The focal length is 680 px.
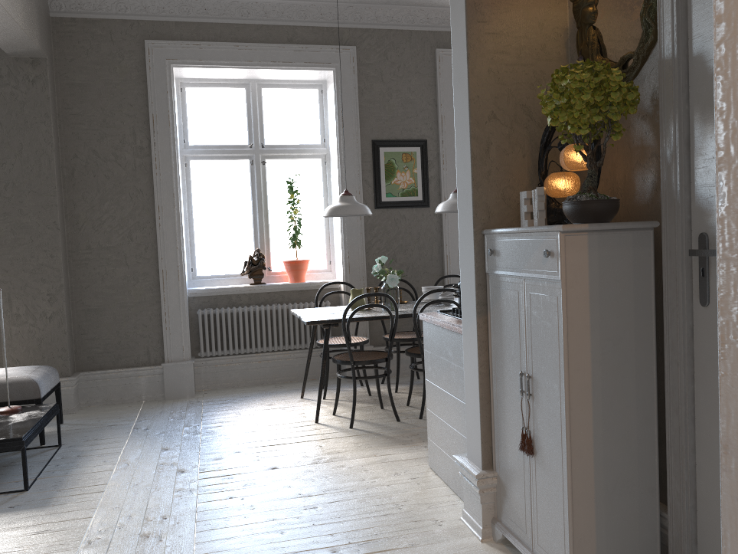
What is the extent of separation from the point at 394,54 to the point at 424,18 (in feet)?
1.39

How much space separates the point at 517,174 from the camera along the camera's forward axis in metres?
2.79

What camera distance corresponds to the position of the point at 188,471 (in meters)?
3.88

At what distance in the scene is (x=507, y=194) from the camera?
2.79 metres

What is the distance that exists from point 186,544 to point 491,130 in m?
2.17

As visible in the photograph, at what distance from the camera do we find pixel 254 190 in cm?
627

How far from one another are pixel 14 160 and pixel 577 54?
4.37m

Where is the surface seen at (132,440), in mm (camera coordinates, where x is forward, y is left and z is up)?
(4606, 1583, -1094)

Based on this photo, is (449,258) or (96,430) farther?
(449,258)

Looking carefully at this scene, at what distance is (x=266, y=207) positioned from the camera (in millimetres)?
6303

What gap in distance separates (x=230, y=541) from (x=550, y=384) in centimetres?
159

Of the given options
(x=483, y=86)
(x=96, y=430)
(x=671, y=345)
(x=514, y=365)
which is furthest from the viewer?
(x=96, y=430)

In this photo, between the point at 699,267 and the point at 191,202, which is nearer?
the point at 699,267

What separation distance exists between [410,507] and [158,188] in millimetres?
3638

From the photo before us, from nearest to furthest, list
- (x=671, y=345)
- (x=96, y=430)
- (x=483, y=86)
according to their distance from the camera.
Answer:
(x=671, y=345), (x=483, y=86), (x=96, y=430)

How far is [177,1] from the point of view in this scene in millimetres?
5601

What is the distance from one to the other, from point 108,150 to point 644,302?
4.69 m

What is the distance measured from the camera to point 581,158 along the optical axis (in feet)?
7.97

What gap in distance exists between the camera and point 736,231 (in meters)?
0.90

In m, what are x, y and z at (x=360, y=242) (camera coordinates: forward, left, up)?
(6.09, 0.07, 0.31)

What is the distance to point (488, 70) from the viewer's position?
2747 mm

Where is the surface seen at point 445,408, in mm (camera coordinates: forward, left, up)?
(3399, -387, -658)

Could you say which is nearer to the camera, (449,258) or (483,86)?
(483,86)
